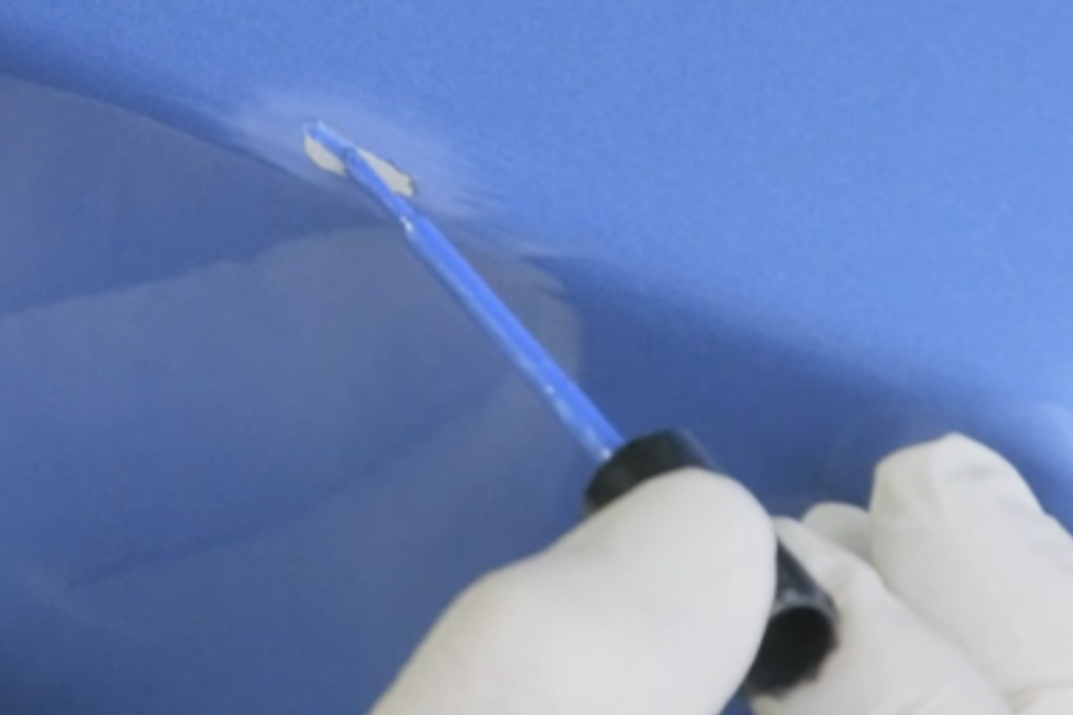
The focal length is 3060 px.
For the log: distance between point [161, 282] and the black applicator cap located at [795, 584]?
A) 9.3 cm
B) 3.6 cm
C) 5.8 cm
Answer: A
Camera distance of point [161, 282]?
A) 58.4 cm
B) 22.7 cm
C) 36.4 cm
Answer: C
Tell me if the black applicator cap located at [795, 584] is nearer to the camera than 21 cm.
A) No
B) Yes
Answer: A
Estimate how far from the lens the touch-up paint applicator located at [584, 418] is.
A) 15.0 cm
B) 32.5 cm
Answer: B
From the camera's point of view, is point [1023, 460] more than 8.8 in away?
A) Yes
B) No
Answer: A
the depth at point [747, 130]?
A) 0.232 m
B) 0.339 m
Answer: B
